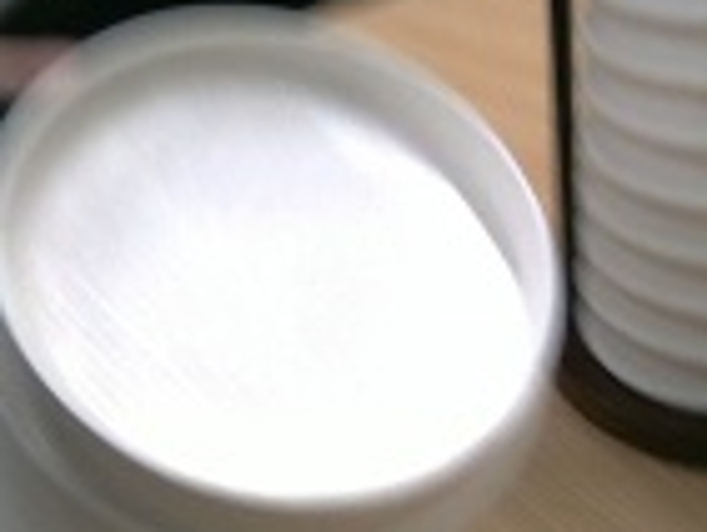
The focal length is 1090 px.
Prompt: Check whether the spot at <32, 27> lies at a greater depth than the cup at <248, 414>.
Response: Yes.

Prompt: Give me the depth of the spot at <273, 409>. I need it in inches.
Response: I'd say 4.8 inches.

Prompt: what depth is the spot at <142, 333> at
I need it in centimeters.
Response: It's roughly 12.3 centimeters from the lens.

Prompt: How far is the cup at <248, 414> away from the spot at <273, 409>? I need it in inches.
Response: Roughly 0.1 inches.

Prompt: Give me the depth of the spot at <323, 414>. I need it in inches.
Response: The spot at <323, 414> sits about 4.8 inches away.

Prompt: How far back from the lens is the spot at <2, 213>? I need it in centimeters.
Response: Maybe 12.5 centimeters.

